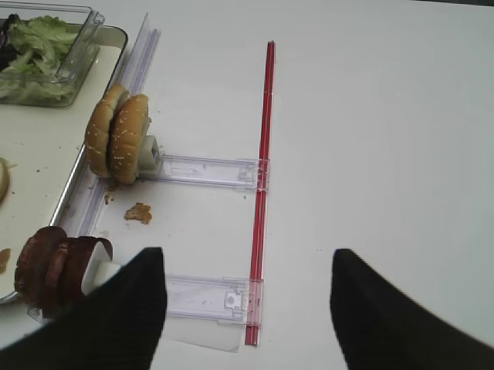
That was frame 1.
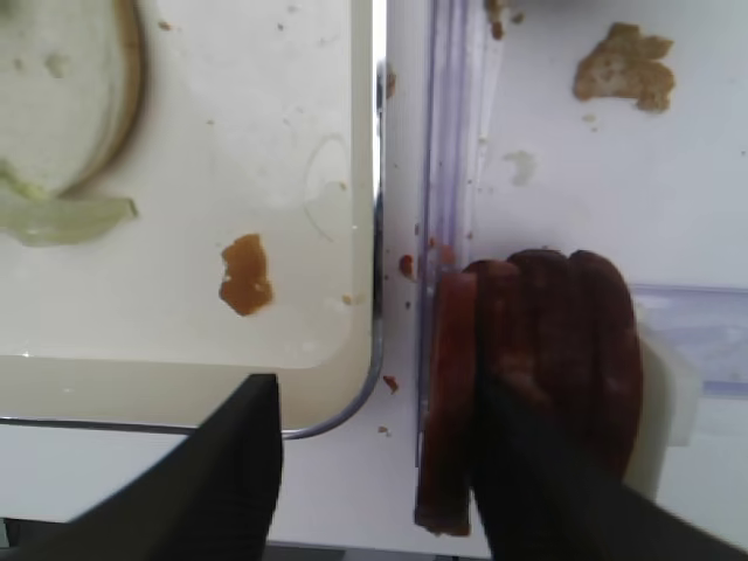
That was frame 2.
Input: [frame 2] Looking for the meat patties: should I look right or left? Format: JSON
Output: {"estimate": "right"}
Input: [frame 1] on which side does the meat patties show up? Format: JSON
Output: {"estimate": "left"}
